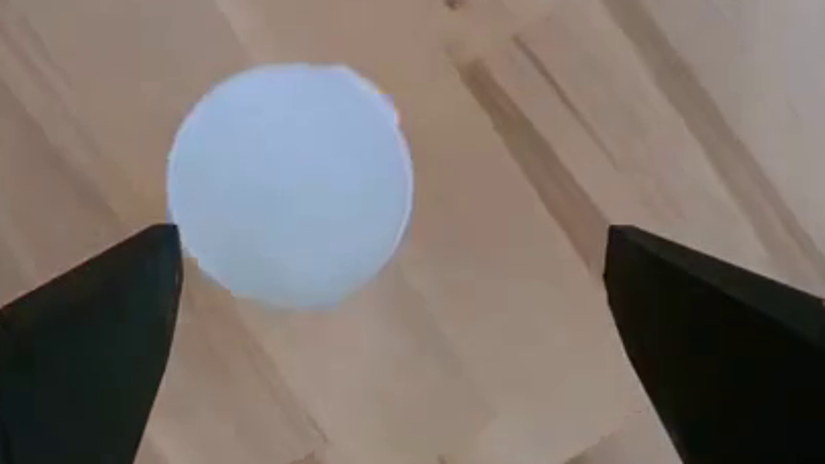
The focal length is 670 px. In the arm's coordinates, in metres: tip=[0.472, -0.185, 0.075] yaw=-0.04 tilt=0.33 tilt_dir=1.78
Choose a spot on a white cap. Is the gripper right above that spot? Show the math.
White cap: pixel (286, 184)
Where the gripper would land: (401, 236)
Offset right in the image: about -0.020 m
Offset up in the image: about 0.009 m
Image right, in the arm's axes = (cos(yaw), sin(yaw)) = (cos(-0.04), sin(-0.04)) = (0.999, -0.040)
Image up, in the arm's axes = (-sin(yaw), cos(yaw)) = (0.040, 0.999)
Move = offset right * image right + offset up * image up = -0.020 * (0.999, -0.040) + 0.009 * (0.040, 0.999) = (-0.020, 0.010) m
Target = tip + move = (0.472, -0.185) + (-0.020, 0.010) = (0.452, -0.175) m
Length of the move = sqrt((-0.020)^2 + 0.010^2) = 0.022 m
Lined up (within 0.02 m)? 0.022 >= 0.02, so no
